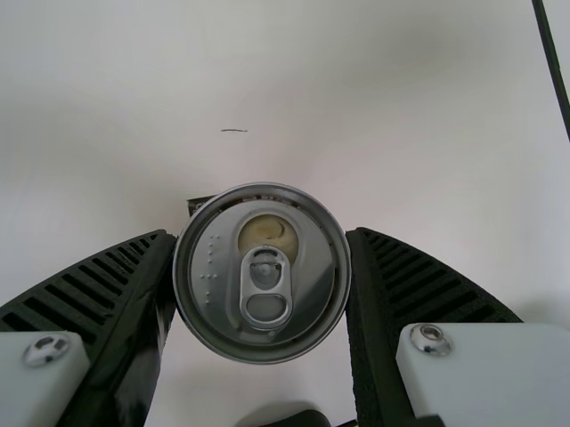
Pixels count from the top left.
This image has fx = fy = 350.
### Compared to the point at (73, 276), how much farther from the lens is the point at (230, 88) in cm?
About 22.8 centimeters

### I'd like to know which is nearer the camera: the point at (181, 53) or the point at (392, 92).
The point at (181, 53)

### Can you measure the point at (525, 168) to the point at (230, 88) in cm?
About 34.3 centimeters

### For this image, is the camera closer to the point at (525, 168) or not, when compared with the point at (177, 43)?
No

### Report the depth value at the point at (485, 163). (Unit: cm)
About 38.4 centimeters

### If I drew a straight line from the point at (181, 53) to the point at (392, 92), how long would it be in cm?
About 21.3 centimeters

